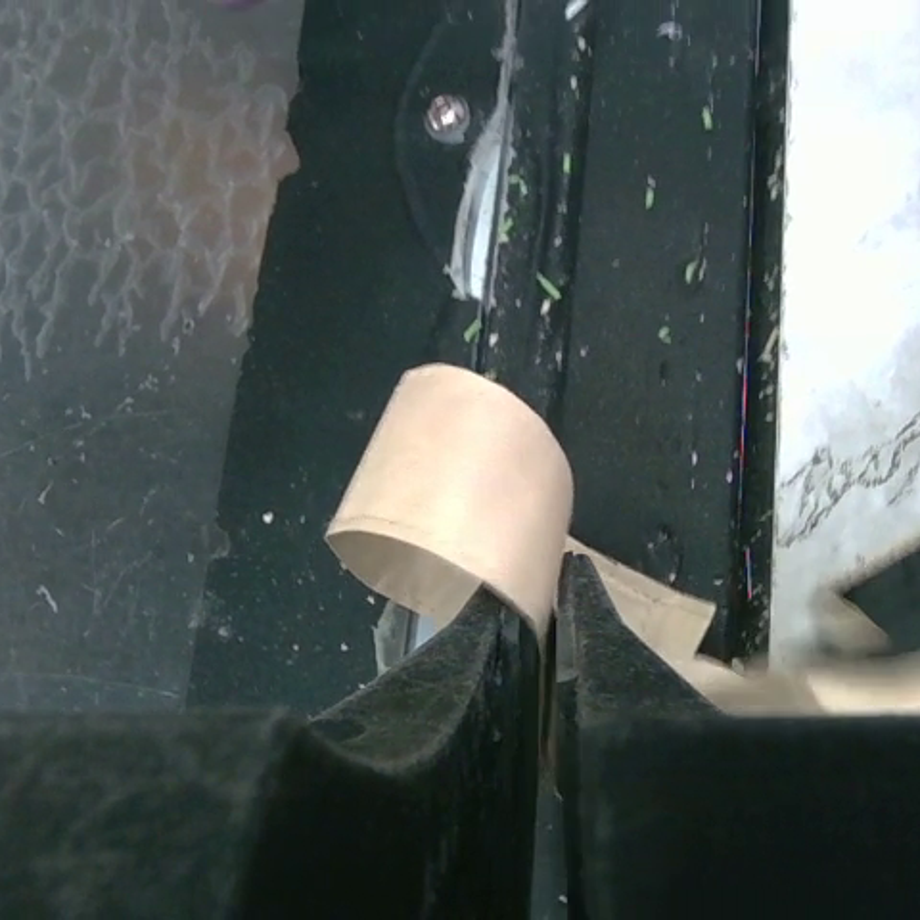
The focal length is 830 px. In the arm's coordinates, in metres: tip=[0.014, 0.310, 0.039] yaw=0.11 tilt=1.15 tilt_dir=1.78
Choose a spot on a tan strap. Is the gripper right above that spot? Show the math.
Tan strap: pixel (457, 489)
Going straight down, the gripper lands at: (550, 570)
Gap right in the picture ≈ -0.007 m
Gap up in the picture ≈ 0.009 m
Picture right, in the arm's axes = (cos(yaw), sin(yaw)) = (cos(0.11), sin(0.11)) = (0.994, 0.110)
Picture up, in the arm's axes = (-sin(yaw), cos(yaw)) = (-0.110, 0.994)
Move = gap right × picture right + gap up × picture up = -0.007 × (0.994, 0.110) + 0.009 × (-0.110, 0.994) = (-0.008, 0.008) m
New position = tip + move = (0.014, 0.310) + (-0.008, 0.008) = (0.006, 0.318) m
Distance to move = √((-0.008)² + 0.008²) = 0.011 m
Lined up (within 0.02 m)? 0.011 < 0.02, so yes
